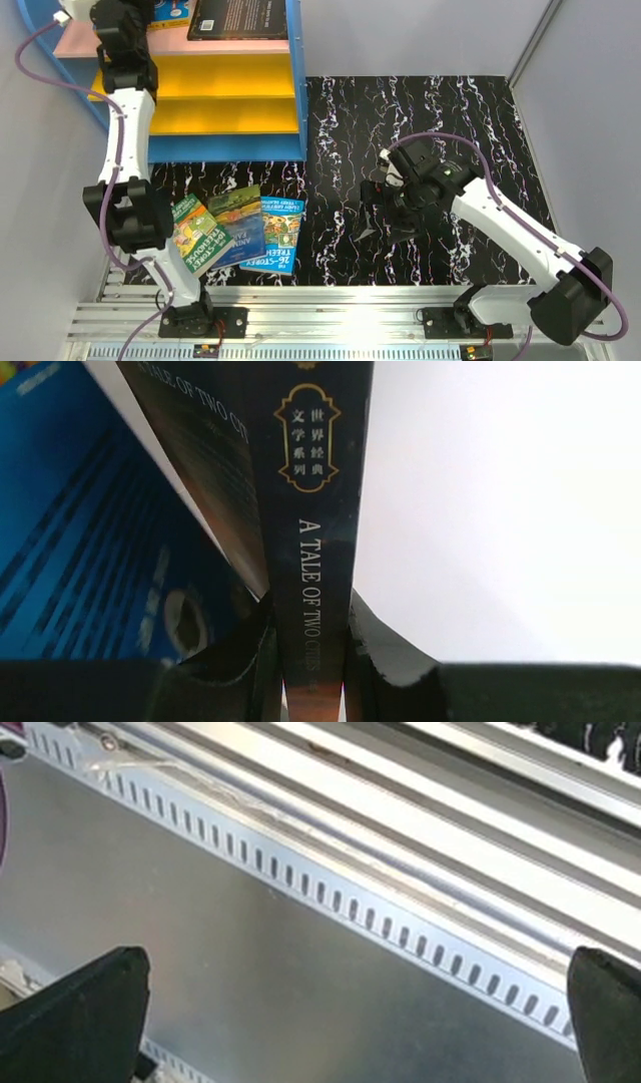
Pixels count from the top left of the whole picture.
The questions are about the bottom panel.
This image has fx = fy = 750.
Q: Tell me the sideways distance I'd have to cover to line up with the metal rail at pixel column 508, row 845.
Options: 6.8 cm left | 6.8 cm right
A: 6.8 cm right
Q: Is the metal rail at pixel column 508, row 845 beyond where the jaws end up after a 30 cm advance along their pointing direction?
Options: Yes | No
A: No
